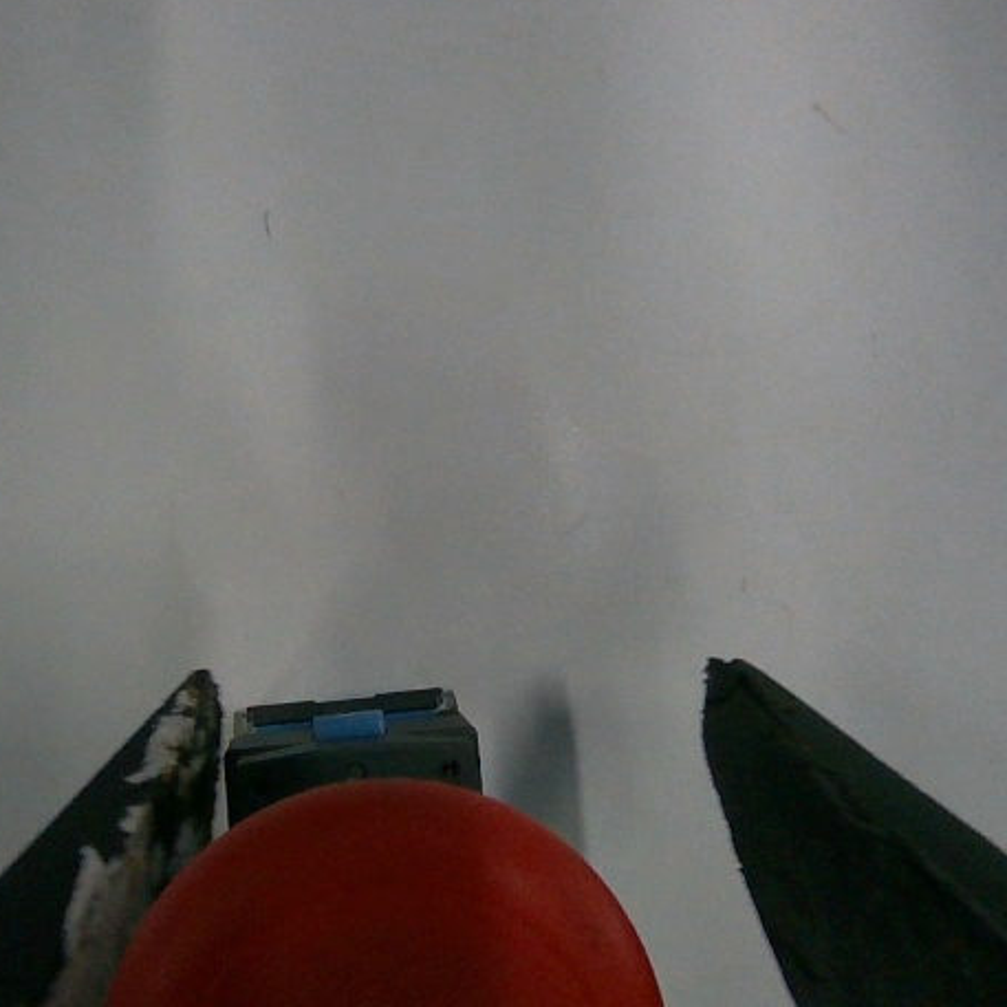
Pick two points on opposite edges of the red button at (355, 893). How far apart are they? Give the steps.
Actual size ≈ 3.3 cm
Edge pixels: (166, 893), (611, 893)
Apparent size = 611 - 166 = 445 px
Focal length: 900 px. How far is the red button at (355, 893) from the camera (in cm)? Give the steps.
Depth = focal length × actual size / apparent size = 900 × 3.3 / 445 = 6.7 cm
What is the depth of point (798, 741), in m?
0.082
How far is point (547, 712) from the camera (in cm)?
12.1
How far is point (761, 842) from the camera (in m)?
0.087
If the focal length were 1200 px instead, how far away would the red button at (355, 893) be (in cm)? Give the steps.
Depth = focal length × actual size / apparent size = 1200 × 3.3 / 445 = 8.9 cm
